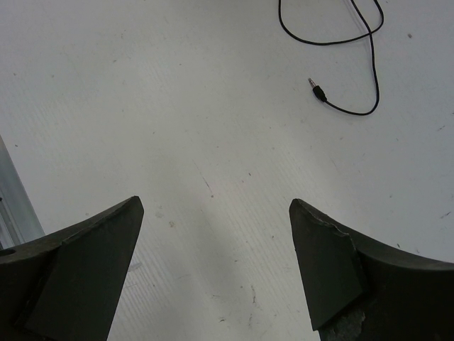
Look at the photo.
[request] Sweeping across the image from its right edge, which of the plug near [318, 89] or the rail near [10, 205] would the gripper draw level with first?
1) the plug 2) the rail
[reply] 1) the plug
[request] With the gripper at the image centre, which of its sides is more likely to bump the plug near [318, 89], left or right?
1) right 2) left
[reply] 1) right
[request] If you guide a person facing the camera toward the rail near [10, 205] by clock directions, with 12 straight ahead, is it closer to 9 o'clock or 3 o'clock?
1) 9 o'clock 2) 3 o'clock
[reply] 2) 3 o'clock
